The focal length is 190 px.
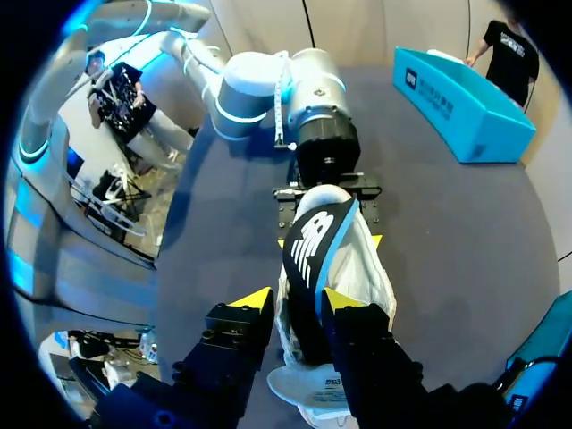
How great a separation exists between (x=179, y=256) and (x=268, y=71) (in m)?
0.345

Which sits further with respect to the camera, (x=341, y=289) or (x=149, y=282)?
(x=149, y=282)

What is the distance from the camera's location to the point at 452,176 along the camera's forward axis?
10.14 inches

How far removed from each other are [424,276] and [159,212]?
2024mm

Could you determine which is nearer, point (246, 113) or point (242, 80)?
point (242, 80)

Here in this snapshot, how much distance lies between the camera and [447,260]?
8.03 inches

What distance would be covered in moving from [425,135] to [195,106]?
2.057 meters

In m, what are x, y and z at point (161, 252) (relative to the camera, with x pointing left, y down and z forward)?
(0.283, 0.067, 0.310)

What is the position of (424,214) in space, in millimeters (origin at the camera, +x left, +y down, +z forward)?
(-193, -8, 242)

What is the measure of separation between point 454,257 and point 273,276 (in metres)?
0.270

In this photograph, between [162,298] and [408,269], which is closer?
[408,269]

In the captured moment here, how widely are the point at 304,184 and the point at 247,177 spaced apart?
0.518 ft

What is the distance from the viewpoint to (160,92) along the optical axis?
1175 mm

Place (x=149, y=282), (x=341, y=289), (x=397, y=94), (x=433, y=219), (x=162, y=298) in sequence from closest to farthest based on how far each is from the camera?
1. (x=341, y=289)
2. (x=433, y=219)
3. (x=162, y=298)
4. (x=397, y=94)
5. (x=149, y=282)

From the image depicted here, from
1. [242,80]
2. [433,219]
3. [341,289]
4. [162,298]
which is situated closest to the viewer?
[341,289]

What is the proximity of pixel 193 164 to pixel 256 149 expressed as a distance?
18.3cm

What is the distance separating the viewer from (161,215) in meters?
1.473

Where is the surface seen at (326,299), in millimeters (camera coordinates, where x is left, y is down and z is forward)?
(-16, 46, 101)

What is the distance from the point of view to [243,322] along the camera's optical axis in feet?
0.256

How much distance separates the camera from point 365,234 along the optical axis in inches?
5.84

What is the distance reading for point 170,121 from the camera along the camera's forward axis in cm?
117.5

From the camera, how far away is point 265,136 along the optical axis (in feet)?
1.291

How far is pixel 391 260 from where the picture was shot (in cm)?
22.6
